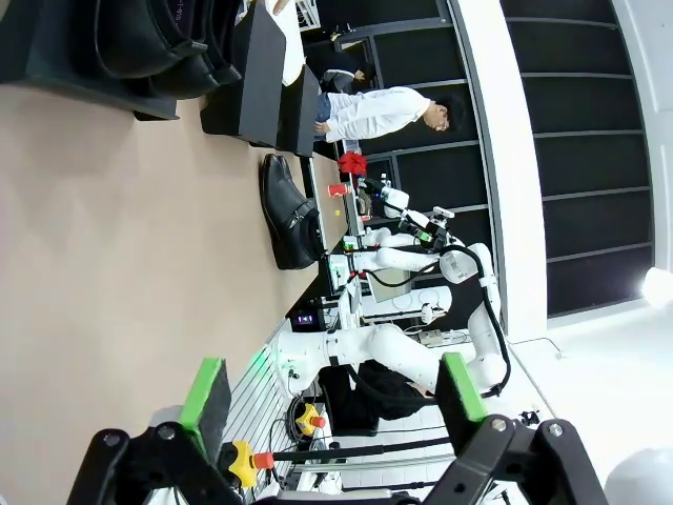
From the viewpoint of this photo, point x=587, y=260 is 171.2in away.
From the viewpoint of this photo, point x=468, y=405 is 4.5in away.
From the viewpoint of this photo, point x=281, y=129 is 38.2in away.
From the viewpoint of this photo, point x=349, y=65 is 165.4in away.
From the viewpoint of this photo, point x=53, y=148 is 10.2in away.
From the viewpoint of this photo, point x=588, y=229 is 167.8in away.
